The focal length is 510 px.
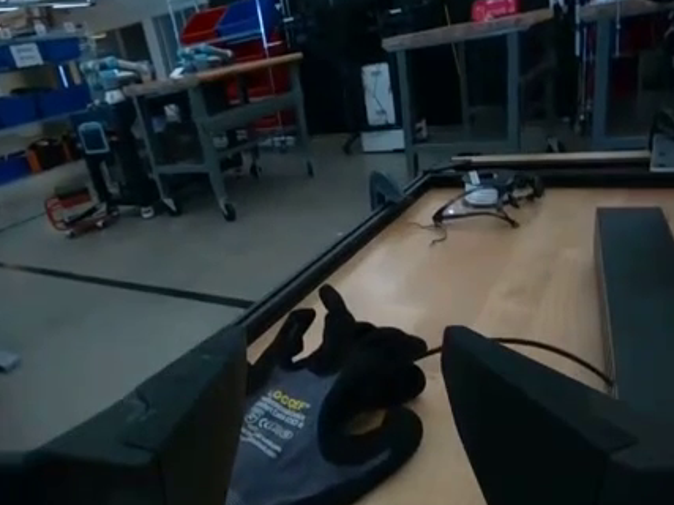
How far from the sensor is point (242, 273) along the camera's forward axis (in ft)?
8.849

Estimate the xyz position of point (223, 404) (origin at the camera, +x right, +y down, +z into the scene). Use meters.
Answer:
(-0.018, 0.025, 0.081)

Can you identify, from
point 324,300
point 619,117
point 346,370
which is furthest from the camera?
point 619,117

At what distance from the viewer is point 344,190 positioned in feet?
12.587

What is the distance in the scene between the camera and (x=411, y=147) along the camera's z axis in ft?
10.553

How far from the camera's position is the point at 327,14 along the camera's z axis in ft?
14.752

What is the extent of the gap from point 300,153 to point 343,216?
2.129 meters

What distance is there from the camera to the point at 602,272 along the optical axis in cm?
39.6

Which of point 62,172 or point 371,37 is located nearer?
point 371,37

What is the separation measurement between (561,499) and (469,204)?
62.6 cm

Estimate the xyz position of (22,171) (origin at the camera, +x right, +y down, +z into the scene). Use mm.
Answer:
(-3310, -859, 5157)

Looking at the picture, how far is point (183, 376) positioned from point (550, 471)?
0.177 ft

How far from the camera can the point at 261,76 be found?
4.626m

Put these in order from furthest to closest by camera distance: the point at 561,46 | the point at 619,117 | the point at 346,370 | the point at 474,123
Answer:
the point at 474,123 → the point at 561,46 → the point at 619,117 → the point at 346,370

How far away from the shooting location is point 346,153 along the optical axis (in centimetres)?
495.8

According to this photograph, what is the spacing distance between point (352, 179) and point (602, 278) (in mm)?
3743

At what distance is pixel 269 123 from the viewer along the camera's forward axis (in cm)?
496.5

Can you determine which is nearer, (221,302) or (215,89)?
(221,302)

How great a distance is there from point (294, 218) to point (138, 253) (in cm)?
105.2

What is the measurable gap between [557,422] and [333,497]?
0.238 metres

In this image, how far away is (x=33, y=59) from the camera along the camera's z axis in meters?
5.264

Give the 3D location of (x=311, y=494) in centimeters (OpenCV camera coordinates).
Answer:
(-1.4, 13.2, 27.5)

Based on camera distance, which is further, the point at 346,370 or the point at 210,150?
the point at 210,150
